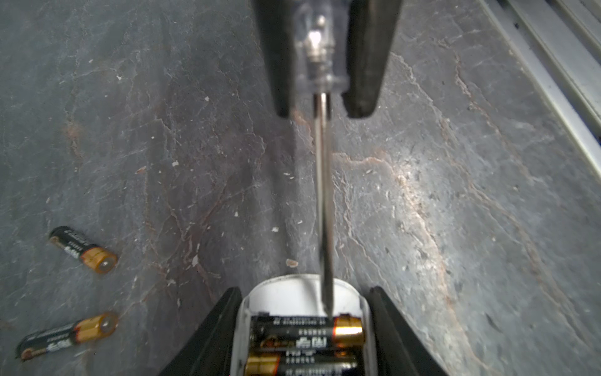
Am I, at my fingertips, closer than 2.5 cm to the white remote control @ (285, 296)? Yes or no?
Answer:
Yes
